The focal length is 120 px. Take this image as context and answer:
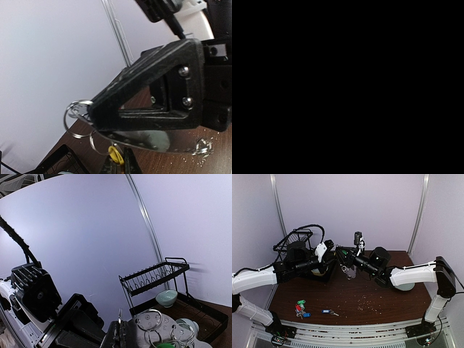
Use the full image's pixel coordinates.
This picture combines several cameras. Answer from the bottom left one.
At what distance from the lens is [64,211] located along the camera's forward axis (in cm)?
58.3

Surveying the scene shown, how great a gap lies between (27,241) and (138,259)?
2.076 feet

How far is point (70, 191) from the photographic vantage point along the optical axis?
1.934 ft

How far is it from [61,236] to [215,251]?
0.730m

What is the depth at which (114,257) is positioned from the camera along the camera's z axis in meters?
0.677

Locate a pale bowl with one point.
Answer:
[167,297]

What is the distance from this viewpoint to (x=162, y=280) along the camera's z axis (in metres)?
0.420

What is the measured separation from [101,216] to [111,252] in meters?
0.212

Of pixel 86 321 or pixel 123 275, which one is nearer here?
pixel 86 321

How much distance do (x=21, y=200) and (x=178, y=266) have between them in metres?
0.893

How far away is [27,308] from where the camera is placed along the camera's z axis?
77 millimetres

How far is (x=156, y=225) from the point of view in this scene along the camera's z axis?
72.2cm

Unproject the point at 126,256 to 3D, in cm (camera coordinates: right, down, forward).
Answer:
(5.2, -1.6, 70.4)

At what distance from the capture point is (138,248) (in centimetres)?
73.3

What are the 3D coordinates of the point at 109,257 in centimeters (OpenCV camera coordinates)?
(-4.5, -1.2, 66.8)

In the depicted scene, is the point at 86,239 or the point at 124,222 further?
the point at 124,222

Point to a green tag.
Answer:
[167,345]

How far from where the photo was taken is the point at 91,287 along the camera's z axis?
24.71 inches

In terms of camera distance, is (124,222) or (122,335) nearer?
(122,335)
